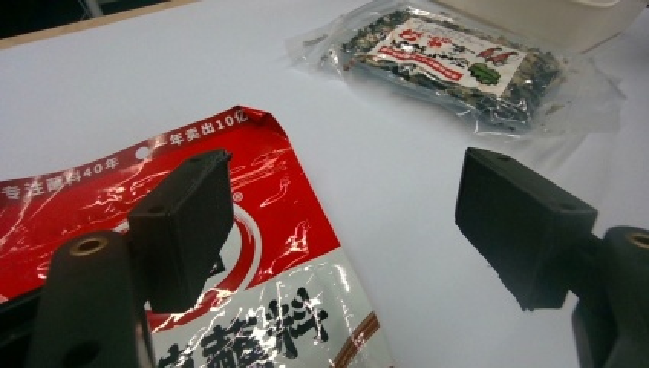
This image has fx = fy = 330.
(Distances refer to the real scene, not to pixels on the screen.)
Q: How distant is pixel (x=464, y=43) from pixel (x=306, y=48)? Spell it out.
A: fifteen centimetres
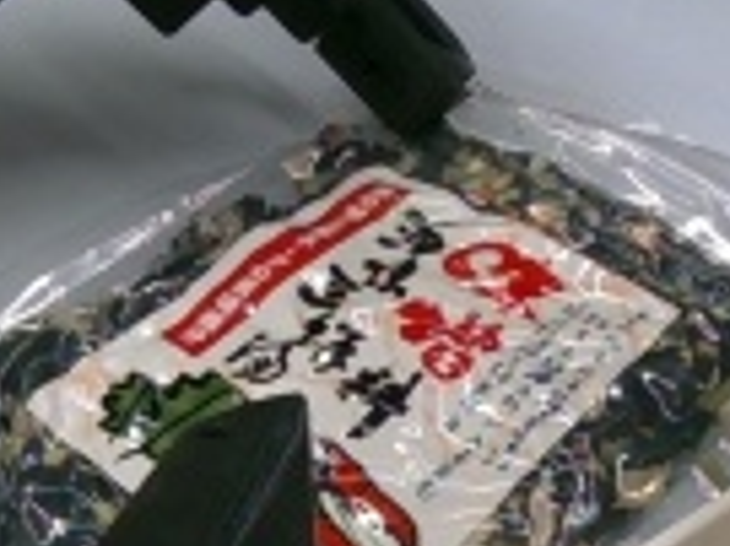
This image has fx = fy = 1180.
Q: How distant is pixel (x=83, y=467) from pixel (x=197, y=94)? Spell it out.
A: sixteen centimetres
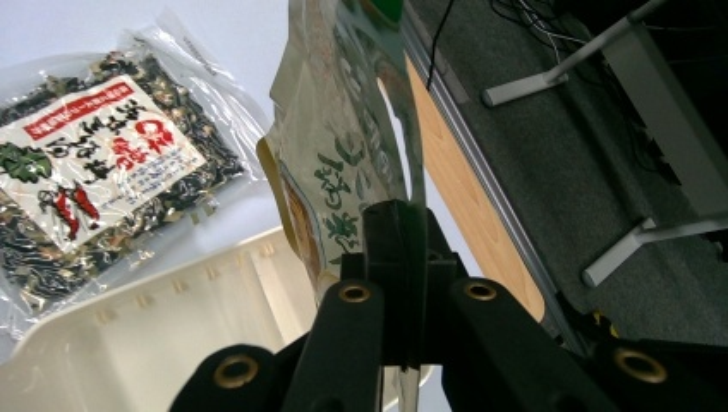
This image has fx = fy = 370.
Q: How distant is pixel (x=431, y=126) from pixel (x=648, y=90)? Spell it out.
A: one hundred thirty-one centimetres
